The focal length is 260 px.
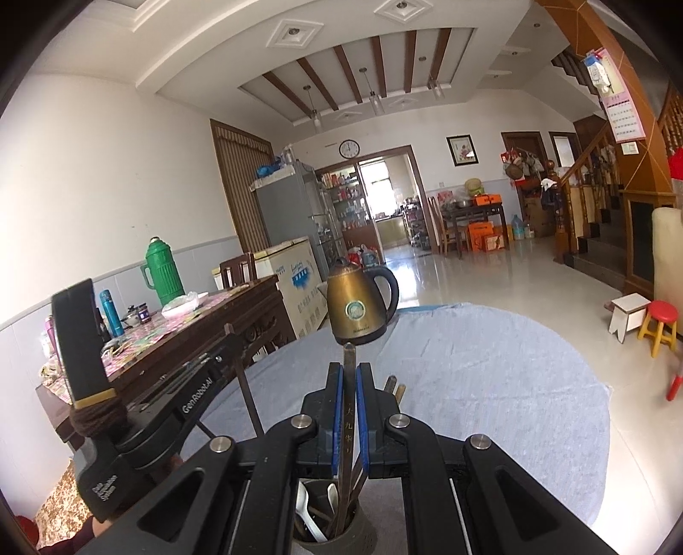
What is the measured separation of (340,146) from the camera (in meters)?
4.007

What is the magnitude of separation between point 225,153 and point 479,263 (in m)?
3.351

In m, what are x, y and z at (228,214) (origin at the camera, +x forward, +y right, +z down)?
(2.325, -1.167, -0.855)

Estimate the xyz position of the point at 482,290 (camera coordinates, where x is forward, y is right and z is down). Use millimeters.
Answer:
(2265, 1297, -96)

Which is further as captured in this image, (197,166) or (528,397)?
(197,166)

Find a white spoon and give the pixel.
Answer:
[303,500]

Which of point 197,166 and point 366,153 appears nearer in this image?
point 197,166

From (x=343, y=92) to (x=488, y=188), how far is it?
2.865 m

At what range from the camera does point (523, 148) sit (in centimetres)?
336.1

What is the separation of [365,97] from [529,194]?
3.250 metres

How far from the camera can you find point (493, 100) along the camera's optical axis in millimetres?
3131

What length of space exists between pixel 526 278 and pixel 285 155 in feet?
9.751

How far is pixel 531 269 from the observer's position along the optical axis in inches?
94.15

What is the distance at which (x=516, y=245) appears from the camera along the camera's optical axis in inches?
136.95

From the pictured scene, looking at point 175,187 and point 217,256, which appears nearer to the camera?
point 175,187

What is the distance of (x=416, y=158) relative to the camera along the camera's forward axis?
3.880 metres

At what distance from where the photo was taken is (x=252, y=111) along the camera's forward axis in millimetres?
2489

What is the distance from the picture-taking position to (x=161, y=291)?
0.886 metres

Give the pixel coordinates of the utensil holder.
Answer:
(342, 540)
